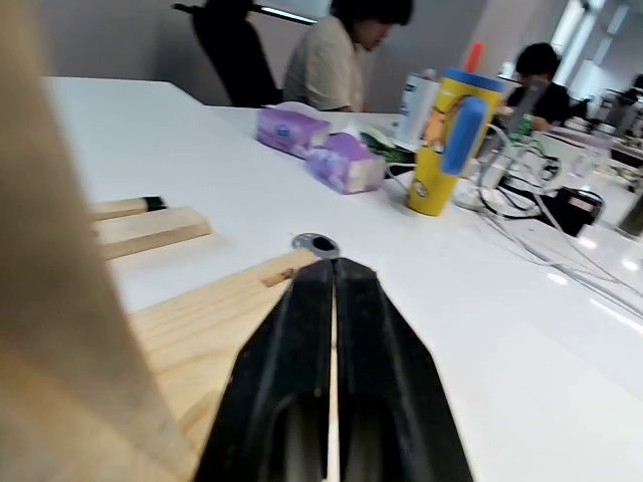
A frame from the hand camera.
Next: depth of pixel (626, 242) minus depth of pixel (523, 238).
(a) 5.7in
(b) 4.0in
b
Between pixel (333, 246) and pixel (347, 188), which is nearer the lens?
(a) pixel (333, 246)
(b) pixel (347, 188)
a
Is the distance from the camera to pixel (498, 243) smaller than the distance from the camera to pixel (623, 445)?
(a) Yes
(b) No
b
